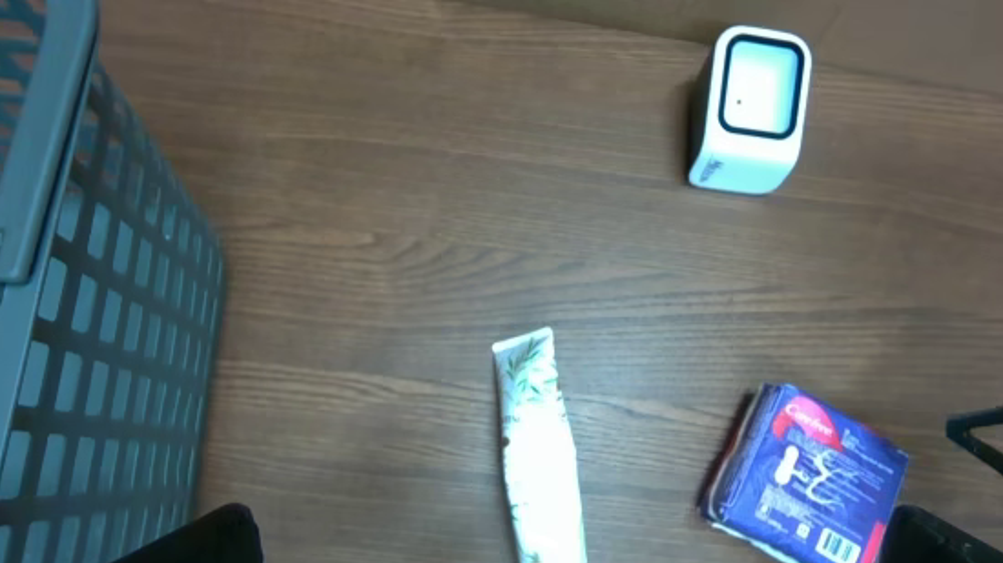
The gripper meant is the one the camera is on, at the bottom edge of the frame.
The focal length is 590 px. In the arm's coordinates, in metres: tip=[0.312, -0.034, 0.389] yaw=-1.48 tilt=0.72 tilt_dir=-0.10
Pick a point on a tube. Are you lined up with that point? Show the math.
Tube: at (540, 461)
Going straight down, the gripper lands at: (478, 491)
Gap right in the image ≈ 0.043 m
Gap up in the image ≈ 0.023 m
Image right, in the arm's axes = (cos(yaw), sin(yaw)) = (cos(-1.48), sin(-1.48)) = (0.091, -0.996)
Image up, in the arm's axes = (-sin(yaw), cos(yaw)) = (0.996, 0.091)
Move = gap right × image right + gap up × image up = 0.043 × (0.091, -0.996) + 0.023 × (0.996, 0.091) = (0.027, -0.041) m
Target = tip + move = (0.312, -0.034) + (0.027, -0.041) = (0.339, -0.075) m
Distance to move = √(0.027² + (-0.041)²) = 0.049 m
Lined up (within 0.02 m)? 0.049 ≥ 0.02, so no
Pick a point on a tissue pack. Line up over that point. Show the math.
Tissue pack: at (806, 481)
Going straight down, the gripper lands at: (478, 491)
Gap right in the image ≈ 0.250 m
Gap up in the image ≈ 0.009 m
Image right, in the arm's axes = (cos(yaw), sin(yaw)) = (cos(-1.48), sin(-1.48)) = (0.091, -0.996)
Image up, in the arm's axes = (-sin(yaw), cos(yaw)) = (0.996, 0.091)
Move = gap right × image right + gap up × image up = 0.250 × (0.091, -0.996) + 0.009 × (0.996, 0.091) = (0.032, -0.248) m
Target = tip + move = (0.312, -0.034) + (0.032, -0.248) = (0.344, -0.282) m
Distance to move = √(0.032² + (-0.248)²) = 0.250 m
Lined up already (within 0.02 m)? 0.250 ≥ 0.02, so no
